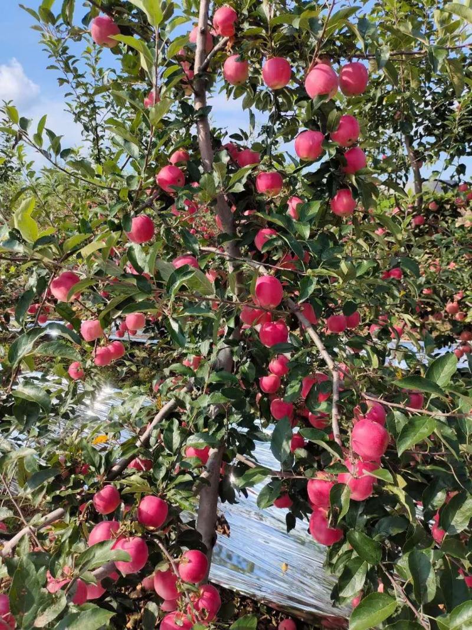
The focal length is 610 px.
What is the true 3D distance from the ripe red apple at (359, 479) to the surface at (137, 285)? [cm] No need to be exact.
about 55 cm
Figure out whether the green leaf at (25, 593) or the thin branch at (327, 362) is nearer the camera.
the green leaf
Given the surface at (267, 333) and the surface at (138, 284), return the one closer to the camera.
the surface at (138, 284)
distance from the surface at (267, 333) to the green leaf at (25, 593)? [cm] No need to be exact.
about 73 cm
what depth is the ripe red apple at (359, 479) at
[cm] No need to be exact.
about 110 cm
